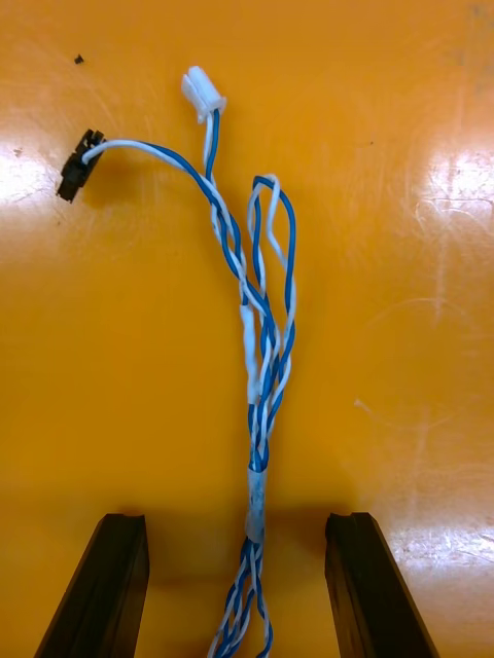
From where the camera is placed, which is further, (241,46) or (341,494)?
(341,494)

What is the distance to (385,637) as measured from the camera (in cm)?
6.9

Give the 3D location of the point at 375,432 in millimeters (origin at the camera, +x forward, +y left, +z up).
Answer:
(102, -34, -26)

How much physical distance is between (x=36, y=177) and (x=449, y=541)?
0.450 feet

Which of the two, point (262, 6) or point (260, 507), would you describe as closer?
point (262, 6)

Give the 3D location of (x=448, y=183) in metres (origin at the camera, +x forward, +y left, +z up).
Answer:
(0.091, -0.047, 0.033)

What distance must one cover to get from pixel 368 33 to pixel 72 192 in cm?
7.0

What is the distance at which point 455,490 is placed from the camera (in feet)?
0.346

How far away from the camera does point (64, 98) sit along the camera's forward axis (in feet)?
0.278

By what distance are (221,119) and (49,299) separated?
0.182ft

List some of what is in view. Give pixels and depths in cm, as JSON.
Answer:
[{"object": "yellow bin", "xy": [412, 154], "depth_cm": 8.9}]

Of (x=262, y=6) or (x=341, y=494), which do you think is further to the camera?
(x=341, y=494)

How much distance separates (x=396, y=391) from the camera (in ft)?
0.327

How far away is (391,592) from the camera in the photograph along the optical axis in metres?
0.077

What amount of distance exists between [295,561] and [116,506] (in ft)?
0.164

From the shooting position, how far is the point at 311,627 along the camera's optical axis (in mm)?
113

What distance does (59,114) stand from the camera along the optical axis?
0.280ft

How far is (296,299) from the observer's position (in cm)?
9.5
